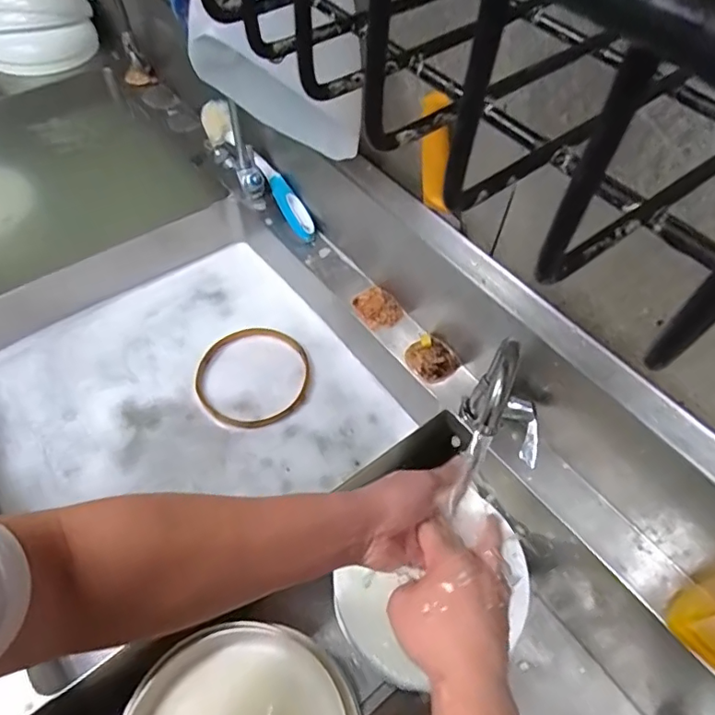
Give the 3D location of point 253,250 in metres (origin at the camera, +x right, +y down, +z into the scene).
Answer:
(-0.191, -0.198, 0.965)

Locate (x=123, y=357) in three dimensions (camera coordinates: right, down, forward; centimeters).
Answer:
(-36.0, 0.1, 80.8)

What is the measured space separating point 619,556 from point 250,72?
69.0 cm

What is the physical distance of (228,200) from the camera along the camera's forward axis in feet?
2.90

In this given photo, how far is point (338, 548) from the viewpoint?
17.27 inches

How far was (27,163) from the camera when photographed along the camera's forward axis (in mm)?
1168

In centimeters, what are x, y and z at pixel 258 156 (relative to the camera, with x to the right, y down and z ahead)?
(-15.8, -32.2, 83.7)

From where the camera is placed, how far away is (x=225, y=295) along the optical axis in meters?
0.91

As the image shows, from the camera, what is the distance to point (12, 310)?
0.78 metres

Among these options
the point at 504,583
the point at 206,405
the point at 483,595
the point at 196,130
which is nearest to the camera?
the point at 483,595

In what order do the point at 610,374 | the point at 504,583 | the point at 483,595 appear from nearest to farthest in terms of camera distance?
the point at 483,595 < the point at 504,583 < the point at 610,374

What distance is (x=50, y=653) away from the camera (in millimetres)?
327

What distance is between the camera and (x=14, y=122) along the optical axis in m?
1.10

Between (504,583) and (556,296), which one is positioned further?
(556,296)

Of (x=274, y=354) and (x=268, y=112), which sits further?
(x=274, y=354)

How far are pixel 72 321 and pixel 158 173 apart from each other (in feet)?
1.54

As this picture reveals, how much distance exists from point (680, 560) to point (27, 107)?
1354mm

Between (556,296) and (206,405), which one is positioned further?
(206,405)

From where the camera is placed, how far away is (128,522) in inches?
14.02

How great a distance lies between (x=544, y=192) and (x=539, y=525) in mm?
479

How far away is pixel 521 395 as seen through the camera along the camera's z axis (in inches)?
24.56

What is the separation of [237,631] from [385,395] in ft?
1.19

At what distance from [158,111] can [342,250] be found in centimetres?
57.4
